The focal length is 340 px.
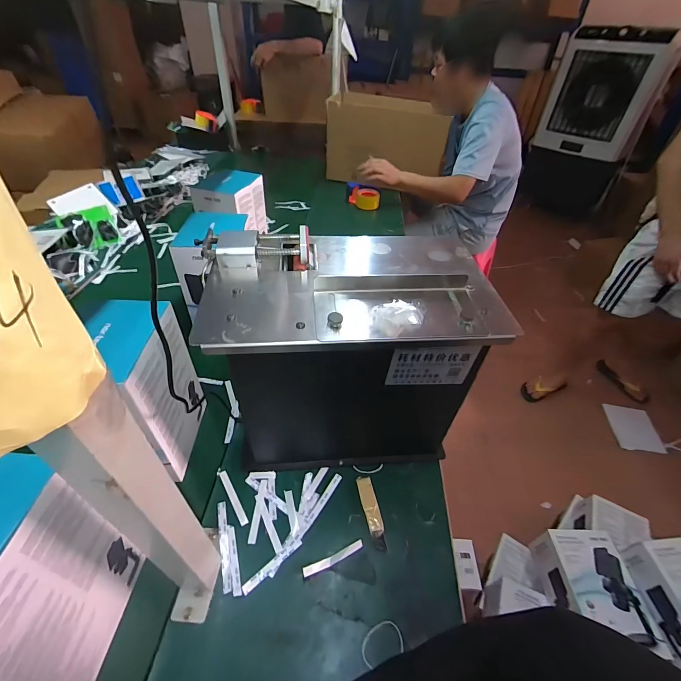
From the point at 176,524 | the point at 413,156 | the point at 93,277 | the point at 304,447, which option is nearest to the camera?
the point at 176,524

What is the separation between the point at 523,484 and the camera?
1335 millimetres

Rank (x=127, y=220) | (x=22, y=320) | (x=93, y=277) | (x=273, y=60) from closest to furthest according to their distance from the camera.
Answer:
(x=22, y=320) < (x=93, y=277) < (x=127, y=220) < (x=273, y=60)

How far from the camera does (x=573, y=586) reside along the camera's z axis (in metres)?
0.77

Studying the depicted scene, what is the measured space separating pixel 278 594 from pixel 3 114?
2.81 m

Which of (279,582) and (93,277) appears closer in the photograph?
(279,582)

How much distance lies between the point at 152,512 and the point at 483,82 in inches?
64.09

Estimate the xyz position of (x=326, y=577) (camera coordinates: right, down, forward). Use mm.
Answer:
(-17, 303, 441)

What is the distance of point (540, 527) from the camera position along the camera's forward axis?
1.25 metres

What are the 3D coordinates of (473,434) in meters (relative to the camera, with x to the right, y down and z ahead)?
(0.616, 0.434, 1.599)

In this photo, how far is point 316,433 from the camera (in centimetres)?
55.5

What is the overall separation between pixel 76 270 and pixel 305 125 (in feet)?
5.43

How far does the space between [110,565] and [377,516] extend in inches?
12.95

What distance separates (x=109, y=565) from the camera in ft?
1.25

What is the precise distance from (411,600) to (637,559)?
0.69 meters

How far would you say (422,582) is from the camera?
1.472 ft

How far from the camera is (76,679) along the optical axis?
33.7cm

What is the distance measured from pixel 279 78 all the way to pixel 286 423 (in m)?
2.19

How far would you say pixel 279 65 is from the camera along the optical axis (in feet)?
6.36

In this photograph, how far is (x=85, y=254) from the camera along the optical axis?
974 millimetres

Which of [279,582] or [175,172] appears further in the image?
[175,172]

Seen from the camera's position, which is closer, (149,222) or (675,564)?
(675,564)

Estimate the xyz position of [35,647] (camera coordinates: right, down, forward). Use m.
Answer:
(-0.253, 0.255, 0.286)
